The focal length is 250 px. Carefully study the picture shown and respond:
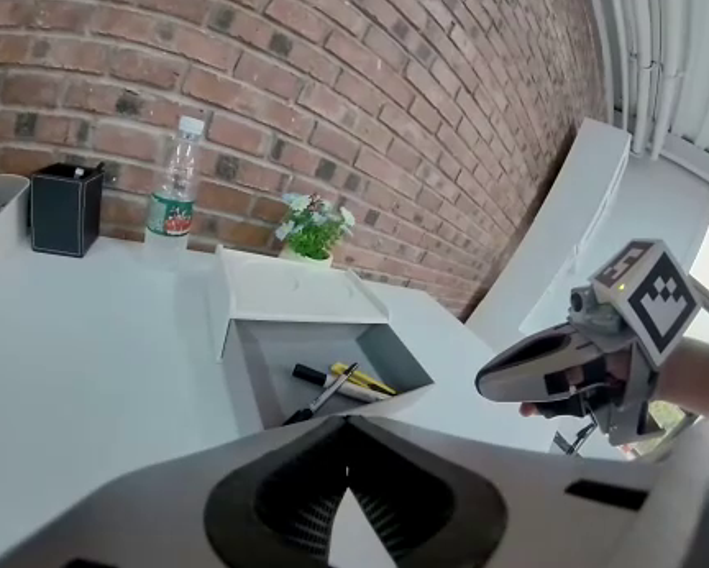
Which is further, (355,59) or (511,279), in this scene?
(511,279)

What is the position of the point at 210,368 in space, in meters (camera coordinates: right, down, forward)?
(-0.156, 0.093, 0.238)

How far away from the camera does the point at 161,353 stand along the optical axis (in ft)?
0.714

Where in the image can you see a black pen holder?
[66, 207]

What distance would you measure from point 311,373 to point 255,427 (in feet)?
0.377

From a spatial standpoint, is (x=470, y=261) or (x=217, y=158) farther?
(x=470, y=261)

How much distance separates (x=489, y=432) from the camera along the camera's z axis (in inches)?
13.96

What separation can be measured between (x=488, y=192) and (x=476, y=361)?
65.3 cm

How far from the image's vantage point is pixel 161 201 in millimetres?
275

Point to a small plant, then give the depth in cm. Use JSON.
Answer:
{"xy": [315, 227], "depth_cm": 43.4}

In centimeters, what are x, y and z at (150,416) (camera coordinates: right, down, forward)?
(-17.6, 11.5, 16.0)

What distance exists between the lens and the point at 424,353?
49.8cm

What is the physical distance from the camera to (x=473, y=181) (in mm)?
789

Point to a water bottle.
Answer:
(171, 202)

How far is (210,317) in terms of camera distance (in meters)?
0.292

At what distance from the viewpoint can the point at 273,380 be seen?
257 mm

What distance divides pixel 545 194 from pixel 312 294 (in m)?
1.537

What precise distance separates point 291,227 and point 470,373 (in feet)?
1.578

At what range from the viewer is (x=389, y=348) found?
365 mm
